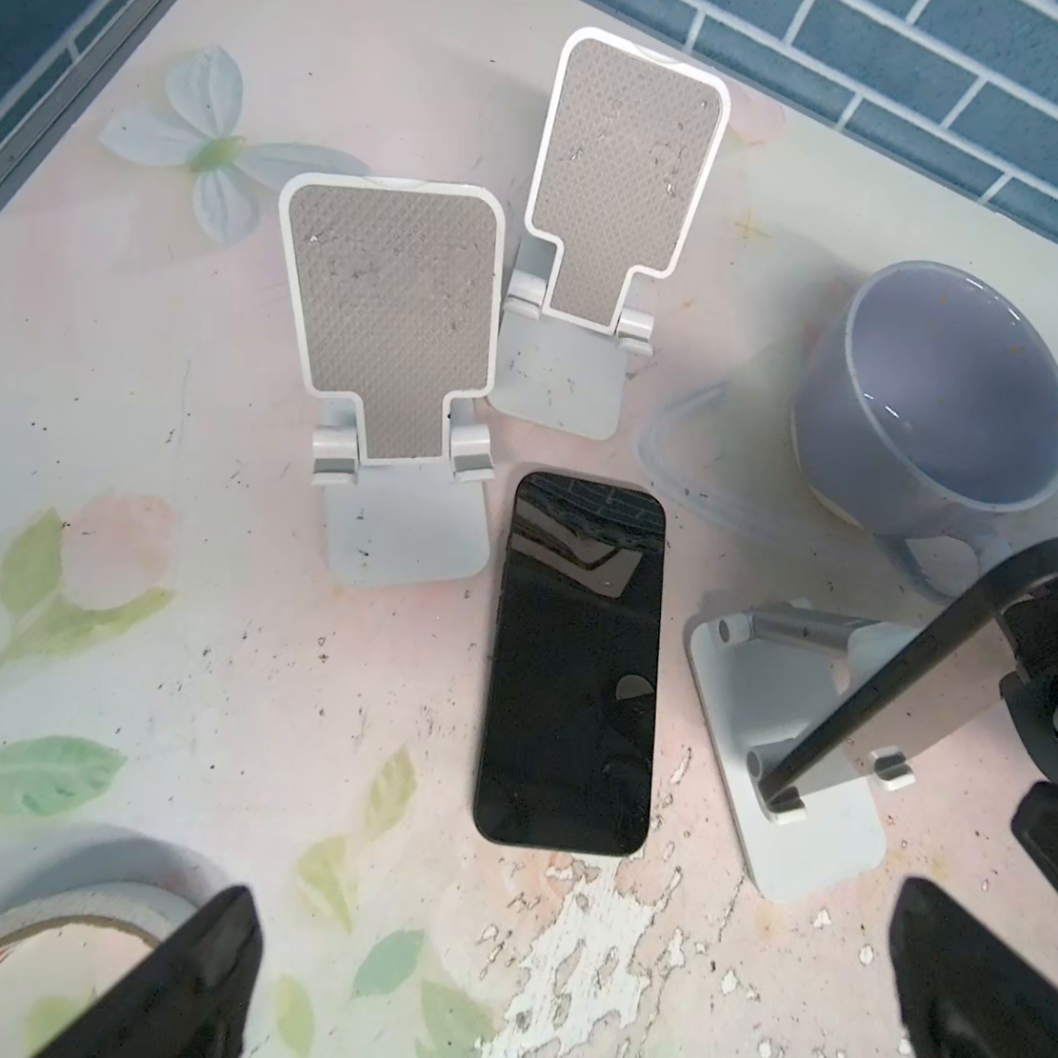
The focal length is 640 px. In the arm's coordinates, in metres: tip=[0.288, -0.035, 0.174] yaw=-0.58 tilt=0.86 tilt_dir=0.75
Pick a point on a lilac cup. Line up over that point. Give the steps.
Lilac cup: pixel (939, 389)
Spot straight below the gripper: (447, 846)
Offset right in the picture ≈ 0.241 m
Offset up in the picture ≈ 0.201 m
Picture right, in the arm's axes = (cos(yaw), sin(yaw)) = (cos(-0.58), sin(-0.58)) = (0.836, -0.548)
Picture up, in the arm's axes = (-sin(yaw), cos(yaw)) = (0.548, 0.836)
Move = offset right × picture right + offset up × picture up = 0.241 × (0.836, -0.548) + 0.201 × (0.548, 0.836) = (0.312, 0.036) m
Target = tip + move = (0.288, -0.035) + (0.312, 0.036) = (0.600, 0.001) m
Distance to move = √(0.312² + 0.036²) = 0.314 m
Lined up already (within 0.02 m)? 0.314 ≥ 0.02, so no
